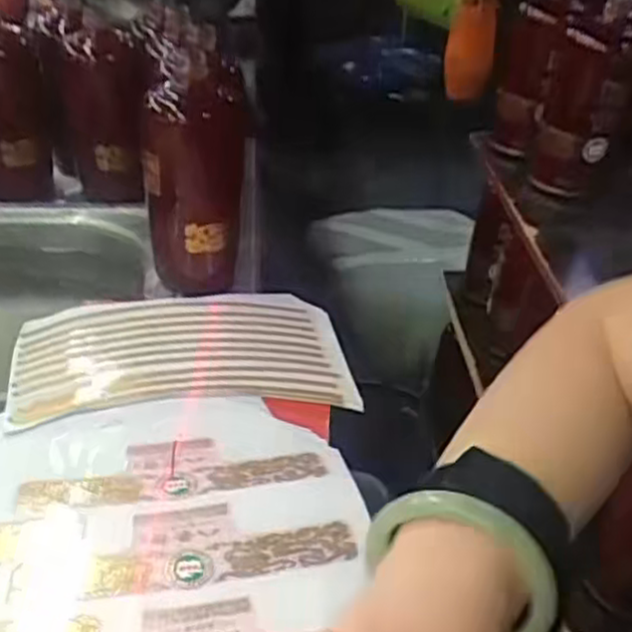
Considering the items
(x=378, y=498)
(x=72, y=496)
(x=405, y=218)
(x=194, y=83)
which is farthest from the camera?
(x=405, y=218)

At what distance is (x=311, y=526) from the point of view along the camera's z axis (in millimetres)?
433

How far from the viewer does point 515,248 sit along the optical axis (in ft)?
2.923

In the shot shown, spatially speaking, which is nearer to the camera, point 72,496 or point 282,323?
point 72,496

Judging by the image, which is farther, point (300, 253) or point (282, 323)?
point (300, 253)

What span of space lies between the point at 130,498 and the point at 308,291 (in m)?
0.845

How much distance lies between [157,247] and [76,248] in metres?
0.184

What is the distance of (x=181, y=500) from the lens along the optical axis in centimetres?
44.5

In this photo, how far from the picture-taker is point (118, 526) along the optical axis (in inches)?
16.53

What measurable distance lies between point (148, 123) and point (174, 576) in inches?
15.22

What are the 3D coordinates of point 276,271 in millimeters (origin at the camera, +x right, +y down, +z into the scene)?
(-64, -70, 1211)

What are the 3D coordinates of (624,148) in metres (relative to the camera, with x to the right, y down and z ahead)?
(0.346, -0.186, 0.898)

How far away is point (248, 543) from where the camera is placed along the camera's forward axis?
417 millimetres

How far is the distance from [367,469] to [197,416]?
0.679 metres

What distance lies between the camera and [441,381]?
1.131m

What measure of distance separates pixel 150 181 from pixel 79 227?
0.213 metres

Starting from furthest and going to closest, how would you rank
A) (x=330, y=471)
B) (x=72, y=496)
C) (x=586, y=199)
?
(x=586, y=199), (x=330, y=471), (x=72, y=496)

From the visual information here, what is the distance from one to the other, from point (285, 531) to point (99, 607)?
4.41 inches

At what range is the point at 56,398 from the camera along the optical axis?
0.528 meters

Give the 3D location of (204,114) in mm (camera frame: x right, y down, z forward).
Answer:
(-85, -151, 587)

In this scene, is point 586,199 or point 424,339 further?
point 424,339

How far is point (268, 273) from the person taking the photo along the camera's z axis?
46.87 inches

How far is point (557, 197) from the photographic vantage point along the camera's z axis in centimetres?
85.9
